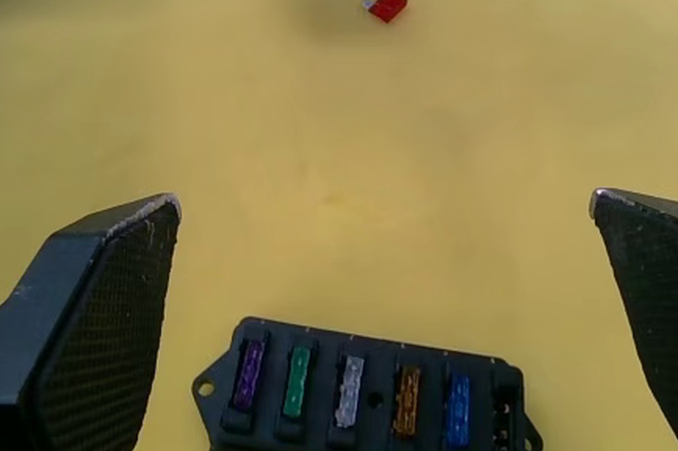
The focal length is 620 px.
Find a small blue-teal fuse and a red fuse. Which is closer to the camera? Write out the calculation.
Small blue-teal fuse: pixel (459, 400), depth ~ 18.3 cm
Red fuse: pixel (382, 5), depth ~ 32.0 cm
Comparison: 18.3 < 32.0
Answer: small blue-teal fuse
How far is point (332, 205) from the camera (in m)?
0.25
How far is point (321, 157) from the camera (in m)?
0.27
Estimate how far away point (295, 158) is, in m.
0.26
